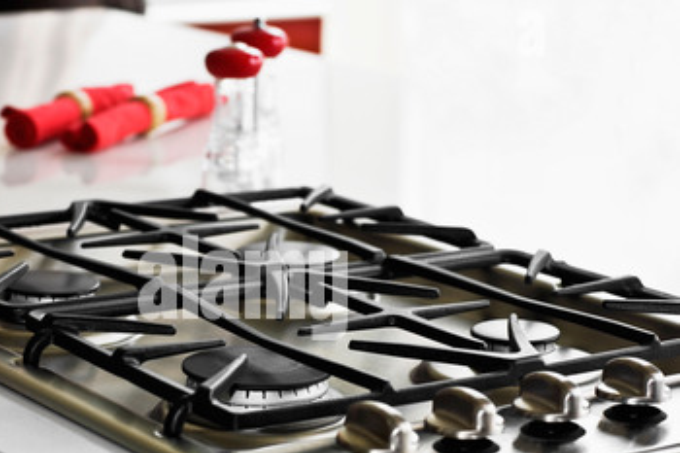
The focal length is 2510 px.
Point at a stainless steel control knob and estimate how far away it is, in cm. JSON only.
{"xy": [377, 432], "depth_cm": 141.7}
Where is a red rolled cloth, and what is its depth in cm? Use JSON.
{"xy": [140, 115], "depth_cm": 246.8}
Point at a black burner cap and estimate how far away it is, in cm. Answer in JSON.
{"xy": [253, 368], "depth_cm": 154.6}
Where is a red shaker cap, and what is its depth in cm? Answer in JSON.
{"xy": [236, 61], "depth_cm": 222.5}
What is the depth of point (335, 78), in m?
2.817
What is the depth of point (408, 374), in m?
1.628
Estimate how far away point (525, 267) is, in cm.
181.7
